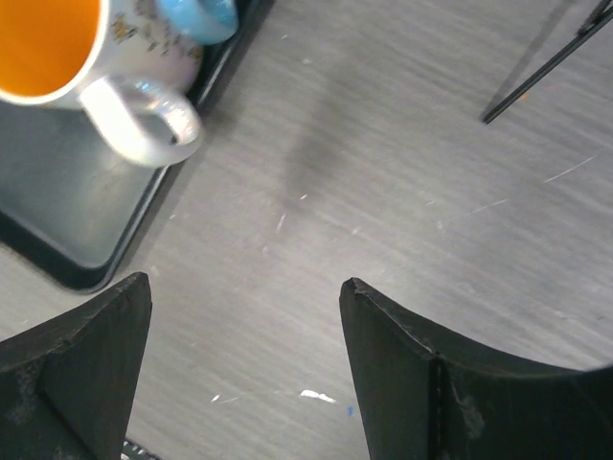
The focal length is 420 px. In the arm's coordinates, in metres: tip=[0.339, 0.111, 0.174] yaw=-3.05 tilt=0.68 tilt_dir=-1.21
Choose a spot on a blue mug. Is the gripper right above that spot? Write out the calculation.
Blue mug: at (208, 19)
Going straight down, the gripper lands at: (294, 212)
Gap right in the image ~ -0.034 m
Gap up in the image ~ 0.109 m
Image right, in the arm's axes = (cos(yaw), sin(yaw)) = (cos(-3.05), sin(-3.05)) = (-0.996, -0.091)
Image up, in the arm's axes = (-sin(yaw), cos(yaw)) = (0.091, -0.996)
Move = gap right * image right + gap up * image up = -0.034 * (-0.996, -0.091) + 0.109 * (0.091, -0.996) = (0.044, -0.105) m
Goal = tip + move = (0.339, 0.111) + (0.044, -0.105) = (0.383, 0.006) m
Distance to move = sqrt(0.044**2 + (-0.105)**2) = 0.114 m
Lined up (within 0.02 m)? 0.114 >= 0.02, so no
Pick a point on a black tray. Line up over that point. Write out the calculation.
Black tray: at (19, 165)
Going straight down, the gripper lands at: (294, 212)
Gap right in the image ~ -0.230 m
Gap up in the image ~ 0.031 m
Image right, in the arm's axes = (cos(yaw), sin(yaw)) = (cos(-3.05), sin(-3.05)) = (-0.996, -0.091)
Image up, in the arm's axes = (-sin(yaw), cos(yaw)) = (0.091, -0.996)
Move = gap right * image right + gap up * image up = -0.230 * (-0.996, -0.091) + 0.031 * (0.091, -0.996) = (0.232, -0.010) m
Goal = tip + move = (0.339, 0.111) + (0.232, -0.010) = (0.571, 0.101) m
Distance to move = sqrt(0.232**2 + (-0.010)**2) = 0.232 m
Lined up before moving (within 0.02 m)? 0.232 >= 0.02, so no
